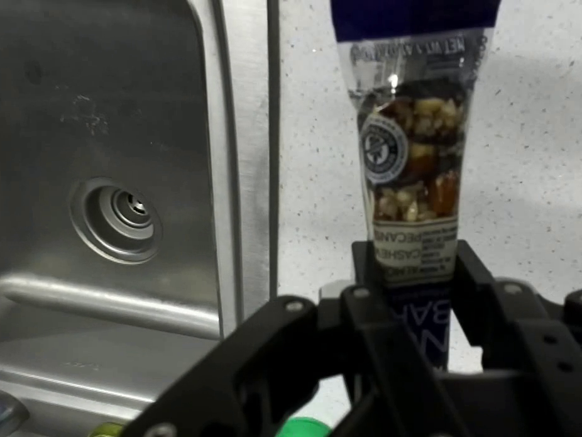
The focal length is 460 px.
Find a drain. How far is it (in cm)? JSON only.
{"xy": [114, 219], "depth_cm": 56.8}
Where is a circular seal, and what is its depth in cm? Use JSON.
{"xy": [383, 139], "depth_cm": 13.0}
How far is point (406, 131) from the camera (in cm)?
12.7
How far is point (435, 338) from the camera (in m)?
0.158
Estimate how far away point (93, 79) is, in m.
0.449
